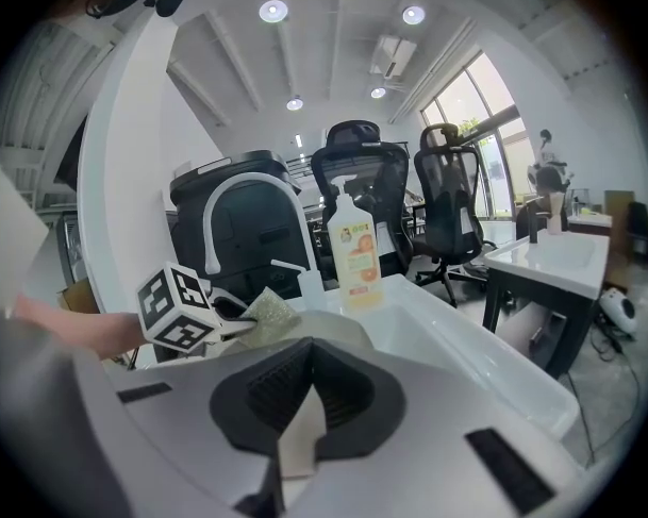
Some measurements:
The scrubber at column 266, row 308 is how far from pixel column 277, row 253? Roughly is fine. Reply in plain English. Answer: The distance is about 33 cm.
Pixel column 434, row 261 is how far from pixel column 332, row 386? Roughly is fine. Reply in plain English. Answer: The distance is about 145 cm.
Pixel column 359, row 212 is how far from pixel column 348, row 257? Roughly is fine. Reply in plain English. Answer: The distance is about 10 cm.
